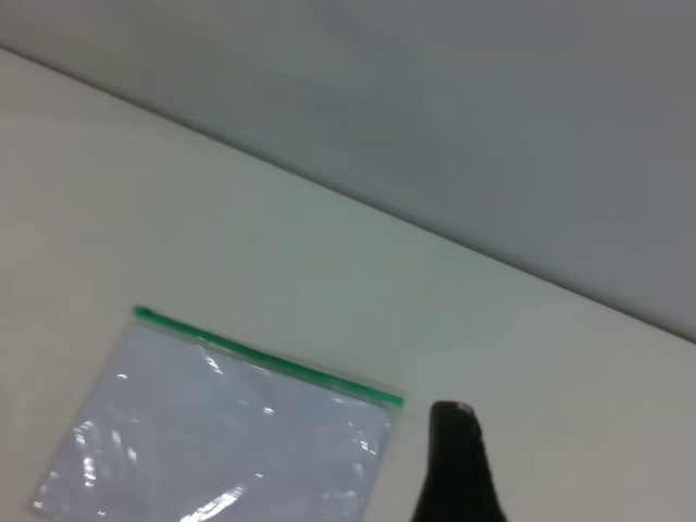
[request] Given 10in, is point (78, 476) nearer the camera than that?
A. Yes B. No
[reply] B.
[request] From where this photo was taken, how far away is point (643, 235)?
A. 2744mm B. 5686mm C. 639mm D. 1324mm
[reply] C.
